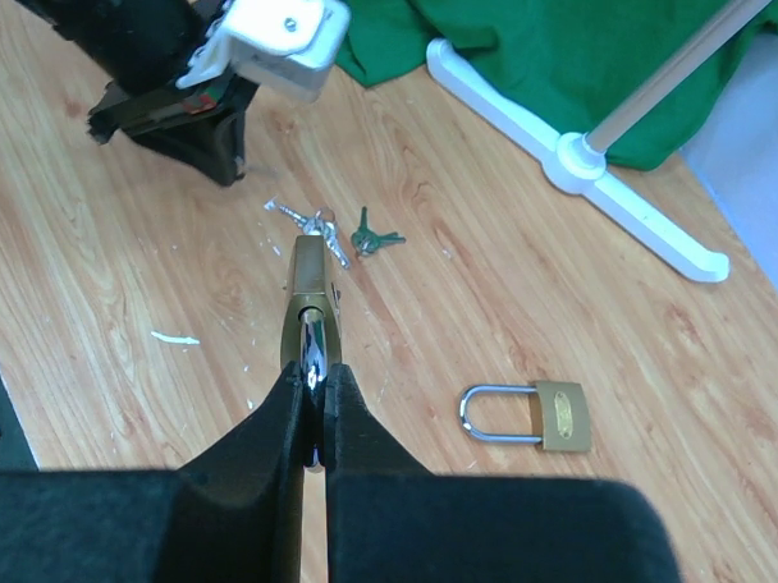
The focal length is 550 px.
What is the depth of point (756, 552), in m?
0.469
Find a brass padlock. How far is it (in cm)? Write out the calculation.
Pixel: (558, 402)
Edges: (525, 386), (525, 443)
Apparent span = 443 - 386 = 57 px
Real span ≈ 4.6 cm
Depth = focal length · real span / apparent span = 550 · 4.6 / 57 = 44.4 cm
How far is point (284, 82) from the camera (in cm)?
23.9
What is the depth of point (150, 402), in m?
0.376
